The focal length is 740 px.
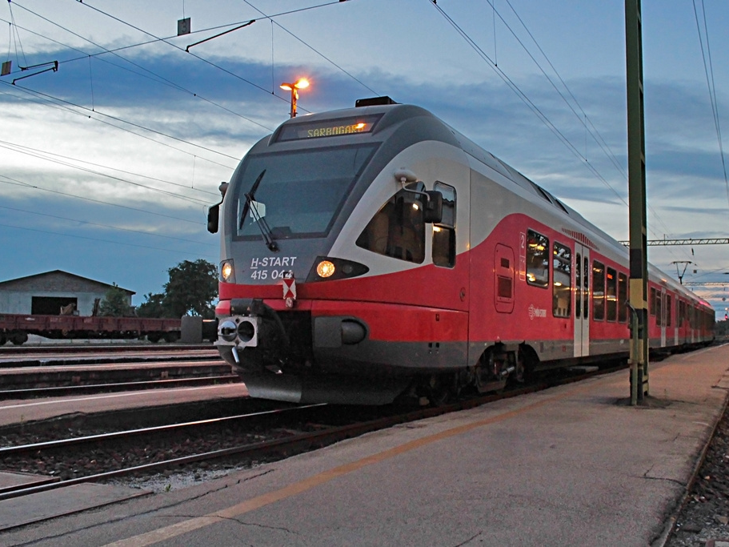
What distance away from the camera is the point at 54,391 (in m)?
12.1

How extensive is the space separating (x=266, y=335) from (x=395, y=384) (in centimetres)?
174

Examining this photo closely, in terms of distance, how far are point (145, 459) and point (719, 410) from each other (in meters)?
7.17

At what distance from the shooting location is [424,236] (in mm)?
8586

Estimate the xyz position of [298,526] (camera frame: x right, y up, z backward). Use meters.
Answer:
(-0.38, -1.44, -4.24)

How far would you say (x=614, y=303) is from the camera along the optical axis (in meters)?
17.1

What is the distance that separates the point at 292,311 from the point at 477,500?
367 cm

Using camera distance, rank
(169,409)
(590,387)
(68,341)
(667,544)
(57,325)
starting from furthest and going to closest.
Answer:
(68,341), (57,325), (590,387), (169,409), (667,544)

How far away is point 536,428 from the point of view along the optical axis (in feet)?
25.2

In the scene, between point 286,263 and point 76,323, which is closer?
point 286,263

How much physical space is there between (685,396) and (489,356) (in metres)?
3.13

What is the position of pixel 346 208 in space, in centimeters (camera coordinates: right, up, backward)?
(-20, 70, -805)

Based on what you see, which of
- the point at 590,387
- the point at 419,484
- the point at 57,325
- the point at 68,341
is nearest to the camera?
the point at 419,484

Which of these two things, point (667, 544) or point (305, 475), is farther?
point (305, 475)

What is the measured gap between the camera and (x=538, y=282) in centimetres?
1191

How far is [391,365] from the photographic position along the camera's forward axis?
817 centimetres

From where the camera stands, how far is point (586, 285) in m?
14.7

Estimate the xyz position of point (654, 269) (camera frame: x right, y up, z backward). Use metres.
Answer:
(9.75, 0.14, -25.09)

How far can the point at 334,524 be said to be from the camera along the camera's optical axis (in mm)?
4303

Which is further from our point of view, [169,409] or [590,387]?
[590,387]

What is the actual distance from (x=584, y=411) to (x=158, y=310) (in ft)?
214

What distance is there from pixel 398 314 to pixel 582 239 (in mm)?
7723

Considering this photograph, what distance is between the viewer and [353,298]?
26.0ft
